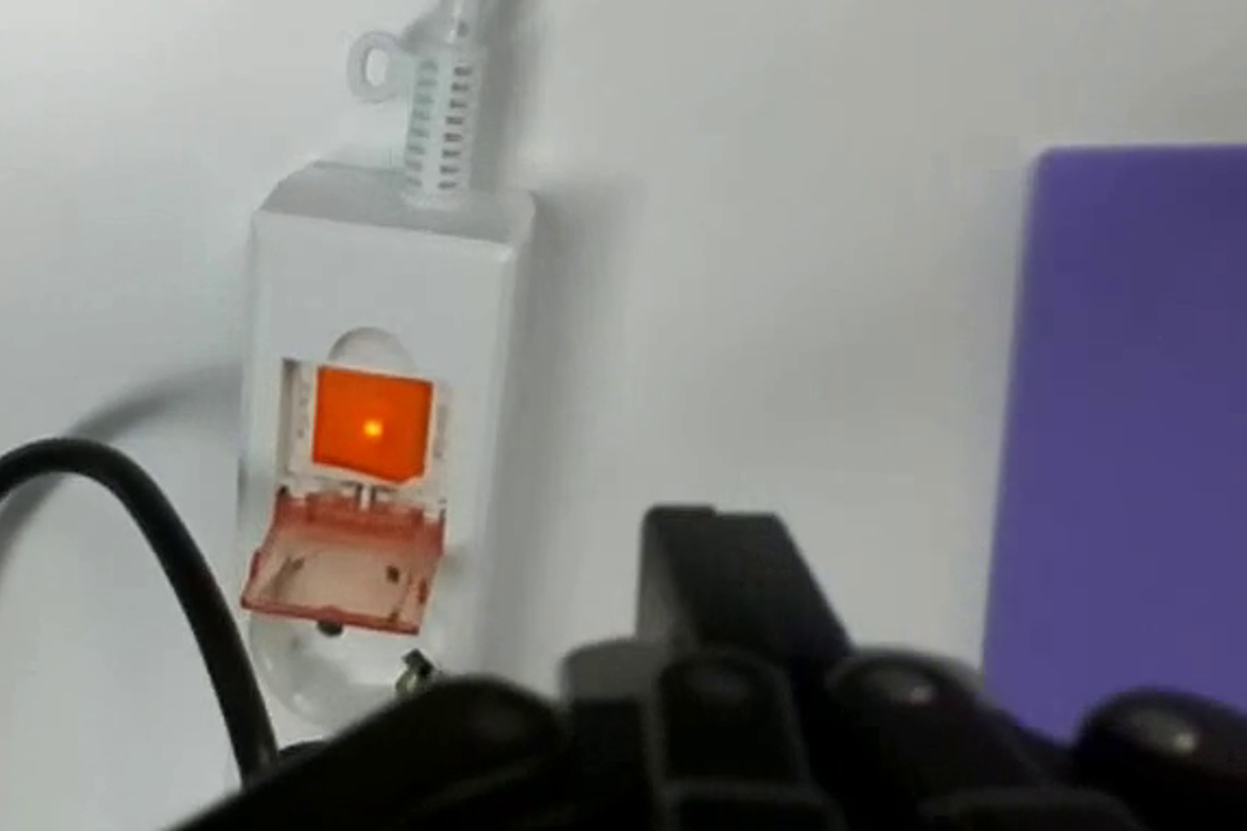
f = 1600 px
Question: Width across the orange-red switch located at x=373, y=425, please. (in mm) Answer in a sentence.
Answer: The orange-red switch located at x=373, y=425 measures 22 mm across.

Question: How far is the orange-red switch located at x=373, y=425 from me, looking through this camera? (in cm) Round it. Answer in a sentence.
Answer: The camera sees the orange-red switch located at x=373, y=425 at a depth of 29 cm.

